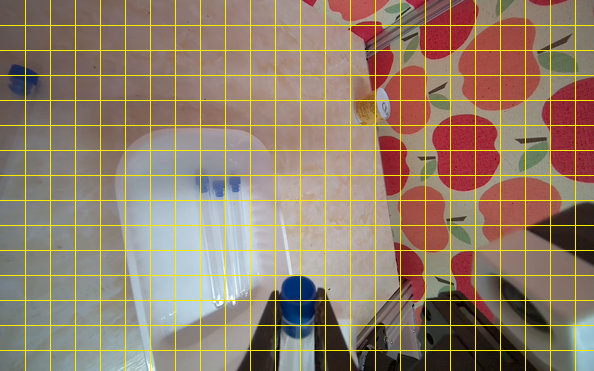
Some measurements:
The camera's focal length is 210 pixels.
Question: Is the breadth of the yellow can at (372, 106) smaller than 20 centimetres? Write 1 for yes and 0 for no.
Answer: 1

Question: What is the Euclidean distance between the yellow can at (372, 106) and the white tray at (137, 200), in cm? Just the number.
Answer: 50.8

